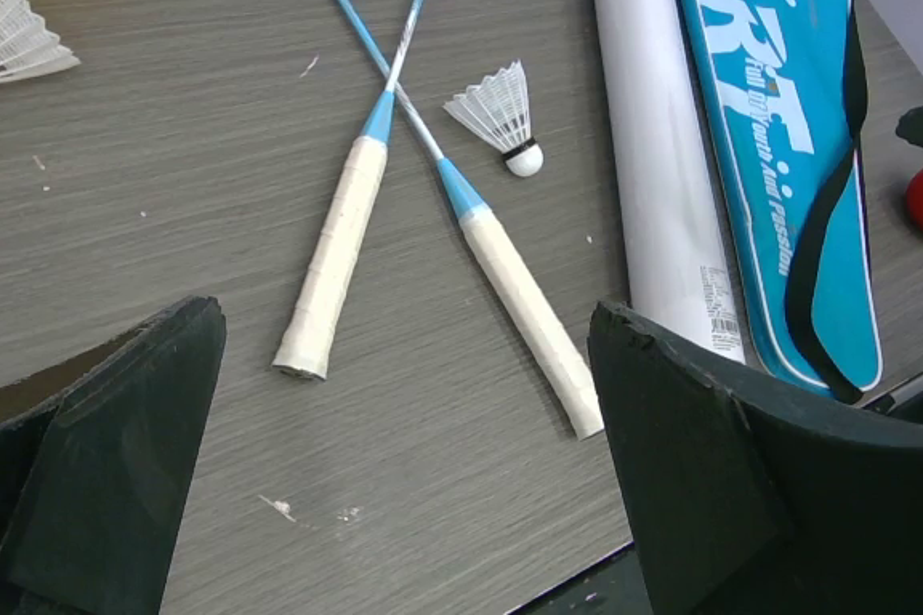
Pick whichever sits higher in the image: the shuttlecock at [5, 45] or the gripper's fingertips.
The shuttlecock at [5, 45].
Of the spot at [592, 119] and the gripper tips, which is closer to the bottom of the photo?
The gripper tips.
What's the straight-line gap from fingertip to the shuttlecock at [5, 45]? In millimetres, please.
328 millimetres.
